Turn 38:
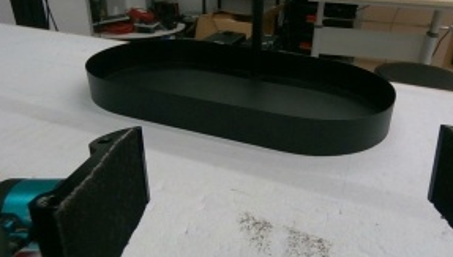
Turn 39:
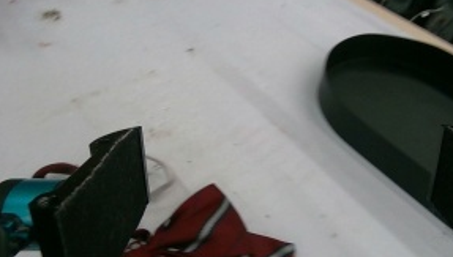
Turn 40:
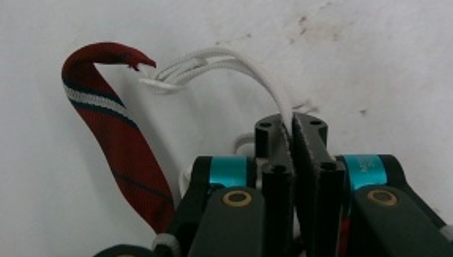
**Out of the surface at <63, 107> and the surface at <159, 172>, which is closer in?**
surface at <159, 172>

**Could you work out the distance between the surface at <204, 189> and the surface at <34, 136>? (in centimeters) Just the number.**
8.5

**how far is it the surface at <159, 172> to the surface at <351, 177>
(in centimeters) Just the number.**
5.4

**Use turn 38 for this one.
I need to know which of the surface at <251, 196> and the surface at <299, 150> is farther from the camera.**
surface at <299, 150>

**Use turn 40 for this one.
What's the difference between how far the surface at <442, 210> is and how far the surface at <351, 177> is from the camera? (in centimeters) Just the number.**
3.5

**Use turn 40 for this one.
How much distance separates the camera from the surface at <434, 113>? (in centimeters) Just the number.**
12.1

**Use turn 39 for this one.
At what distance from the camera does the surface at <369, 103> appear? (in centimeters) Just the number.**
30.8

